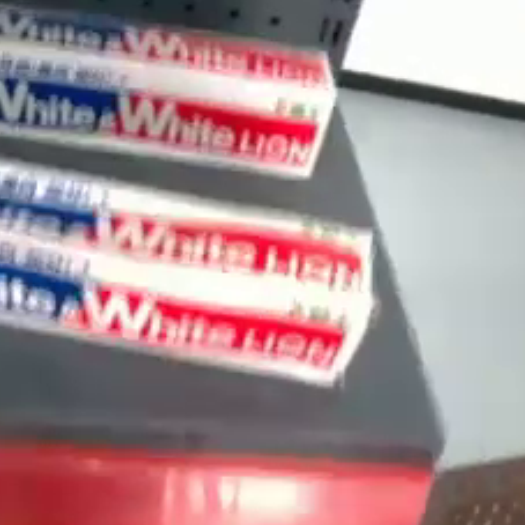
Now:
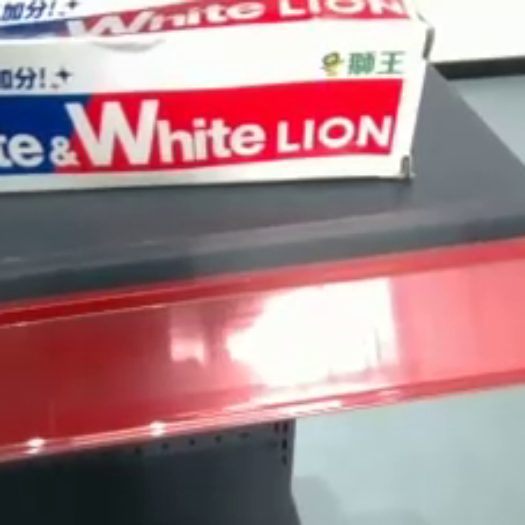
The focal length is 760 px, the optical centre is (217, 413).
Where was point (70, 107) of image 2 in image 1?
[85, 289]
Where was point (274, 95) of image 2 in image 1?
[248, 316]
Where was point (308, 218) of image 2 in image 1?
[253, 411]
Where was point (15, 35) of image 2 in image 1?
[53, 228]
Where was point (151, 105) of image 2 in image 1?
[151, 299]
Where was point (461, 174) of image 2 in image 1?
[380, 393]
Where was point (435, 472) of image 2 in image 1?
hidden
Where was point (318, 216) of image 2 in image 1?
[261, 411]
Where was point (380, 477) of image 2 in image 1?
hidden
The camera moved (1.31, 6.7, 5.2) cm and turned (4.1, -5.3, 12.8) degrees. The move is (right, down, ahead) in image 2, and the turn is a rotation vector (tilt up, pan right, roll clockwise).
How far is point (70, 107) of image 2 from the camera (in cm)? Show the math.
Same point in image 1: (85, 289)
Lens distortion: small
Without the rotation = (85, 289) rotated by (-4.1, 5.3, -12.8) degrees = (139, 369)
Shift in y = 369 − 107 = 262 px
Pixels from centre = 369 − 413 = -44 px
Depth = (focal length × move down − pixels from centre × move ahead) ÷ shift = (760 × 6.7 − (-44) × 5.2) ÷ 262 = (5092 − (-228.8)) ÷ 262 = 5320.8 ÷ 262 = 20.3 cm
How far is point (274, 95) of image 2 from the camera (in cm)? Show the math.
Same point in image 1: (248, 316)
Lens distortion: small
Without the rotation = (248, 316) rotated by (-4.1, 5.3, -12.8) degrees = (302, 358)
Shift in y = 358 − 95 = 263 px
Pixels from centre = 358 − 413 = -55 px
Depth = (focal length × move down − pixels from centre × move ahead) ÷ shift = (760 × 6.7 − (-55) × 5.2) ÷ 263 = (5092 − (-286)) ÷ 263 = 5378 ÷ 263 = 20.4 cm
